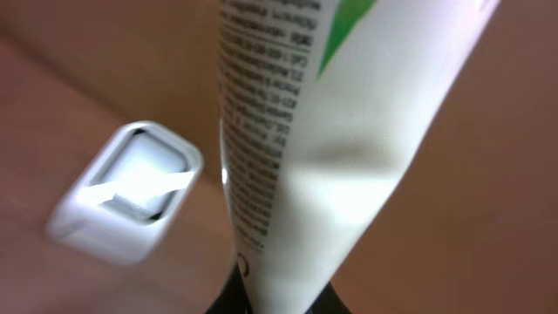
- Okay, how far behind pixel (309, 245) does pixel (19, 271) sit?
- 0.180 m.
- Depth-wise, pixel (112, 187) or pixel (71, 80): which comes first?
- Pixel (112, 187).
- From this vantage point, how far off is pixel (156, 176)?
- 0.291 m.
- Is the gap between the camera and pixel (41, 246) smaller than 0.6 m?
- Yes.
- What is the Euclidean distance between pixel (112, 187) and pixel (309, 245)?
- 0.259 m.
- Judge whether pixel (195, 251) lies more than 0.15 m away from the camera.
- Yes.
